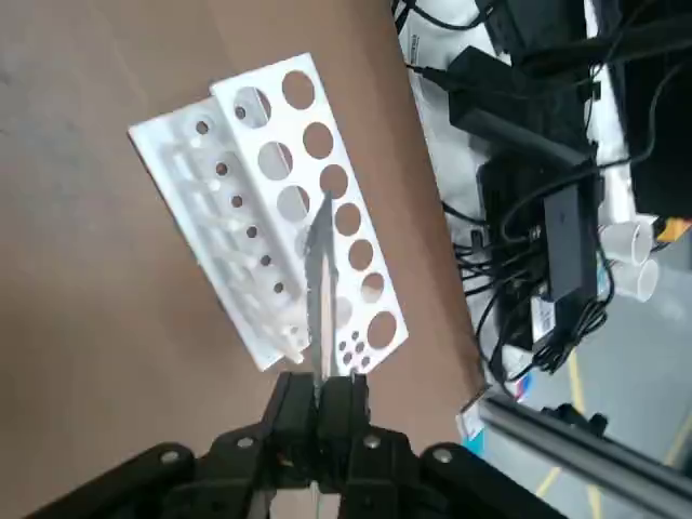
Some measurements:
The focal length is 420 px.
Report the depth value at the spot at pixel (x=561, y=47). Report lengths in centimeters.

Estimated at 48.8cm.

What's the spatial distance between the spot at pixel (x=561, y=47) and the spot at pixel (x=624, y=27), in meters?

Somewhere around 0.065m.

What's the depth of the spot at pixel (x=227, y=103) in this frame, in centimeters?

Its depth is about 22.9cm.

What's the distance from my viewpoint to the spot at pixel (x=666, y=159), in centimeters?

I'd estimate 54.7cm.

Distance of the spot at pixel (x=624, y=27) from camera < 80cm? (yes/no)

Yes.

